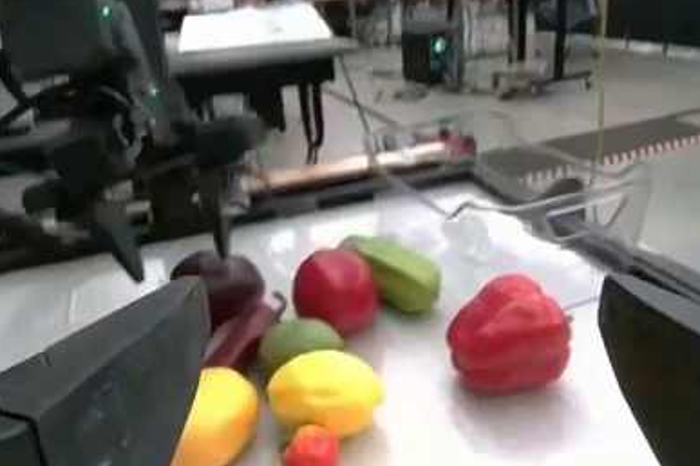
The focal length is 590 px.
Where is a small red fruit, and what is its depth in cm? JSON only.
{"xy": [313, 447], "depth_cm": 32.8}
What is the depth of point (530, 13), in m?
5.92
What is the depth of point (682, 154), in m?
3.54
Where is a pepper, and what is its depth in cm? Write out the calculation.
Location: (510, 326)
Opposite edges: (447, 334), (568, 334)
Apparent span = 568 - 447 = 121 px
Actual span: about 7.6 cm
Distance from the camera = focal length * actual span / apparent span = 590 * 7.6 / 121 = 37.1 cm
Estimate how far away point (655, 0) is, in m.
6.00
